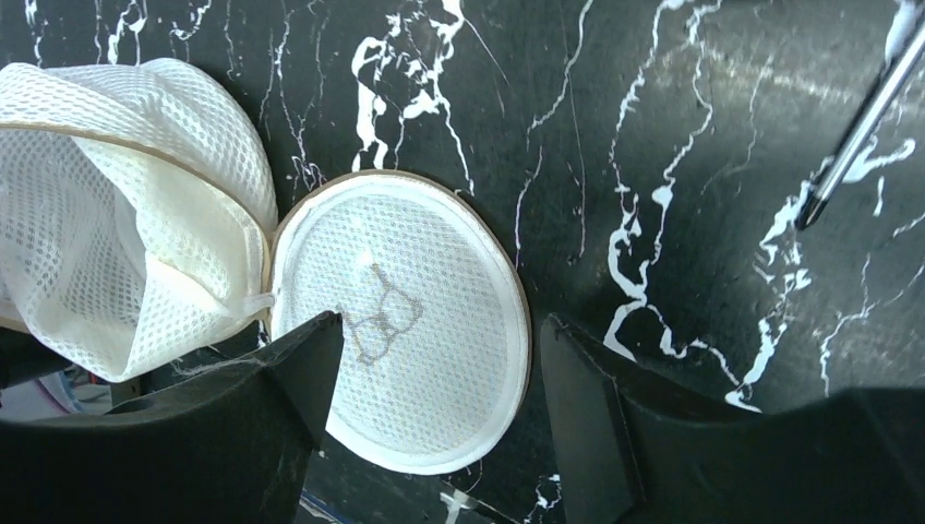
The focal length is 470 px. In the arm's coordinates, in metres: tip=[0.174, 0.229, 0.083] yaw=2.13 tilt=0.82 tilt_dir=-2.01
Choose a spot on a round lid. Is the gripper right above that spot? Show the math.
Round lid: pixel (389, 257)
Spot straight below the gripper: (518, 279)
Gap right in the image ≈ -0.071 m
Gap up in the image ≈ 0.003 m
Image right, in the arm's axes = (cos(yaw), sin(yaw)) = (cos(2.13), sin(2.13)) = (-0.531, 0.848)
Image up, in the arm's axes = (-sin(yaw), cos(yaw)) = (-0.848, -0.531)
Move = gap right × image right + gap up × image up = -0.071 × (-0.531, 0.848) + 0.003 × (-0.848, -0.531) = (0.035, -0.062) m
Goal = tip + move = (0.174, 0.229) + (0.035, -0.062) = (0.209, 0.167) m
Distance to move = √(0.035² + (-0.062)²) = 0.071 m
Lined up (within 0.02 m)? 0.071 ≥ 0.02, so no
